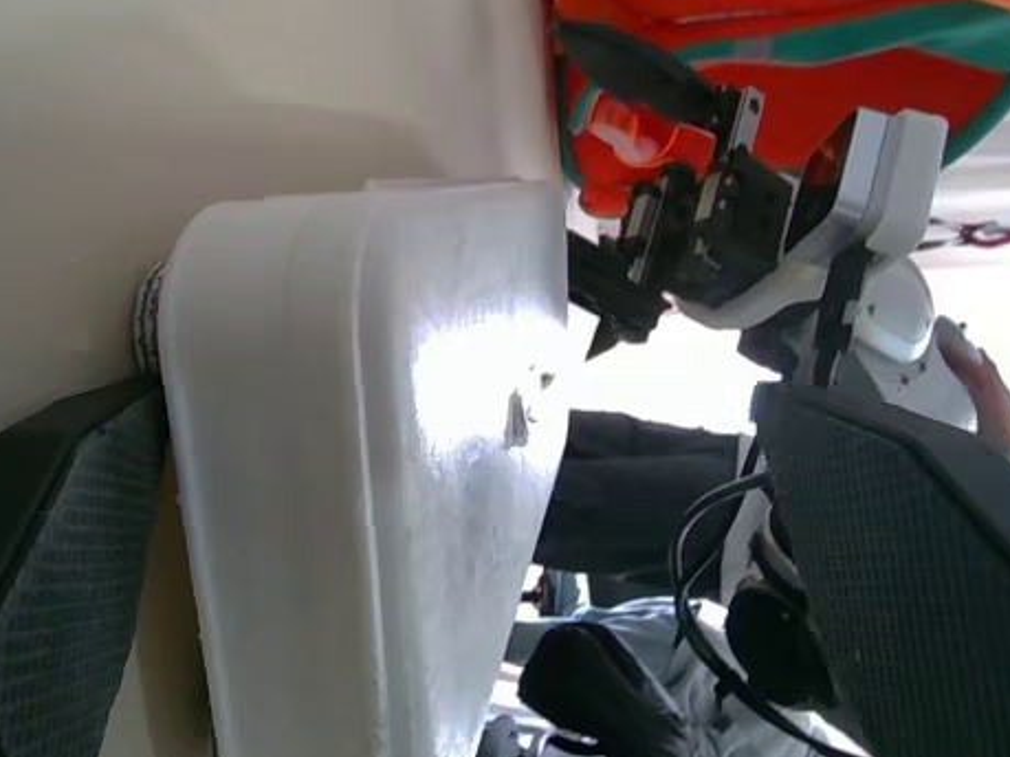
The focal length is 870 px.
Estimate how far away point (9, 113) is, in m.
0.083
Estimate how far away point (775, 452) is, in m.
0.095
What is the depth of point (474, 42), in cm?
26.9
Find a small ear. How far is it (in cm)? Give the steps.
Pixel: (628, 64)
Endpoints: (559, 41), (716, 103)
Span in the image = √((716 − 559)² + (103 − 41)²) = 169 px
Real span ≈ 6.2 cm
Depth = focal length × real span ÷ span in the image = 870 × 6.2 ÷ 169 = 31.9 cm
